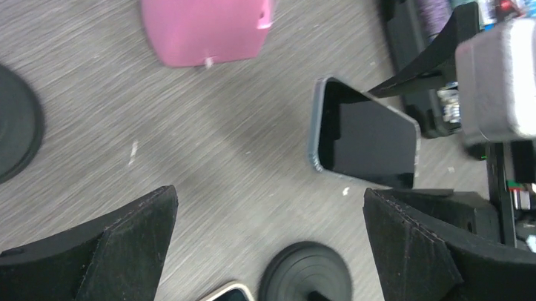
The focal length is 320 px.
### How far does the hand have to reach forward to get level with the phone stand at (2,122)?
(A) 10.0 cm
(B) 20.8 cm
A

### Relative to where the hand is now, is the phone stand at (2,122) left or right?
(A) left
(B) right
A

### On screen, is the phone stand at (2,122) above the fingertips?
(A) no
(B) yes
B

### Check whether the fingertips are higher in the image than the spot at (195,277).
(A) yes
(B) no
A

